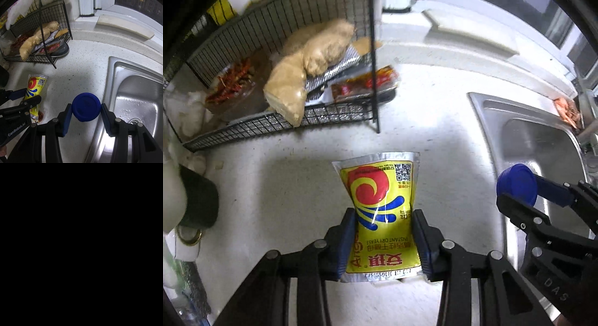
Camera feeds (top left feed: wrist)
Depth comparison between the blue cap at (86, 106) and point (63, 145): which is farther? point (63, 145)
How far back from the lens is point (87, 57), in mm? 214 millimeters
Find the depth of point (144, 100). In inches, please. 11.5 inches
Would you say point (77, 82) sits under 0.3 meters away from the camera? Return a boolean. true
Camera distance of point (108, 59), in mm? 206 millimeters
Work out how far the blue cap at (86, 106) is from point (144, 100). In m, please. 0.377 meters
